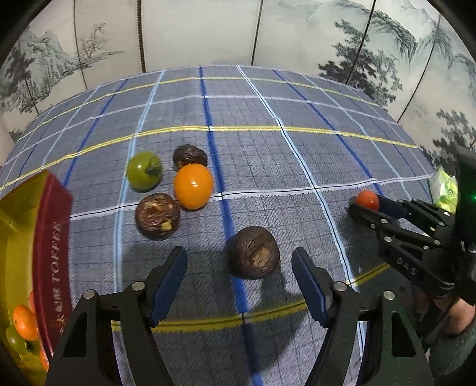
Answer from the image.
Which direction, right or left, gets the red fruit at (x=366, y=199) over to the dark brown round fruit at (x=252, y=251)?
Left
For the dark brown round fruit at (x=252, y=251) to end up at the green fruit at (x=144, y=166), does it shift right or left?
Left
Based on the image, is the dark brown round fruit at (x=252, y=251) less than 7 centimetres across? Reply YES or NO.
YES
To put the dark brown round fruit at (x=252, y=251) at the green fruit at (x=144, y=166), which way in the frame must it move? Answer with up or down.
Up
